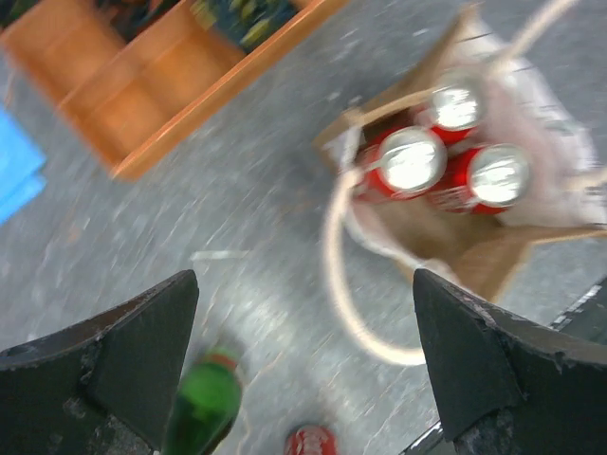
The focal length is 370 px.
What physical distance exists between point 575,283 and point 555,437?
462 millimetres

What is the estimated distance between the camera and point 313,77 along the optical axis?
419 millimetres

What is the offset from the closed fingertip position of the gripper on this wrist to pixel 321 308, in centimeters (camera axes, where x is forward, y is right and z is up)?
(27.4, 1.6, -7.4)

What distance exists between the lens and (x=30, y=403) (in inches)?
2.36

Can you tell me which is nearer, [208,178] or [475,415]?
[475,415]

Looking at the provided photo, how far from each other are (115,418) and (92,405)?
0.038 ft

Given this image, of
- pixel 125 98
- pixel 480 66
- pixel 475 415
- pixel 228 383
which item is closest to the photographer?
pixel 475 415

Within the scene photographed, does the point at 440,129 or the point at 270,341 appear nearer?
the point at 440,129

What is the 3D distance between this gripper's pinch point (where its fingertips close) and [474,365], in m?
0.073

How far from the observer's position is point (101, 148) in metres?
0.375

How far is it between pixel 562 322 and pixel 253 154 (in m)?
0.414

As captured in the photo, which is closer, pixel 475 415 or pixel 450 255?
pixel 475 415

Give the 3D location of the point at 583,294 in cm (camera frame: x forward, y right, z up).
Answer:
(43.7, 32.8, -8.1)

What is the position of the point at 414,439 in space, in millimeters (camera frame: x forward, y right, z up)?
(430, 124, -249)

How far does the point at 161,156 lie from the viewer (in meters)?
0.411

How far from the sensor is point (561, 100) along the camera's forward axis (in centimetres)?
43.3

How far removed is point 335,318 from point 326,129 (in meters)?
0.211

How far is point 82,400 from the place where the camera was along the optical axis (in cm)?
7.3

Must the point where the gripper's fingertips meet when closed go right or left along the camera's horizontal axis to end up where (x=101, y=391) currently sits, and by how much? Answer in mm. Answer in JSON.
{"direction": "left", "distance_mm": 43}

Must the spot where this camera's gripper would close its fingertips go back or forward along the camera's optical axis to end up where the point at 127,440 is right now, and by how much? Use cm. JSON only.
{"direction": "back", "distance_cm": 5.8}

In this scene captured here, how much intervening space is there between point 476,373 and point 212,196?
36.4 centimetres

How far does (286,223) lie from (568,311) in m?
0.351

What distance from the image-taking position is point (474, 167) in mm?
313

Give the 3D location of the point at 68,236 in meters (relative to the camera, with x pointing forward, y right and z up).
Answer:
(0.409, -0.269, -0.011)

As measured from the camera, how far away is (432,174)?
31.1 cm

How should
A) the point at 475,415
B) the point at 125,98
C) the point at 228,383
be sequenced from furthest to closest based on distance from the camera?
the point at 125,98, the point at 228,383, the point at 475,415

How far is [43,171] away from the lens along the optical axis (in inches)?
16.02
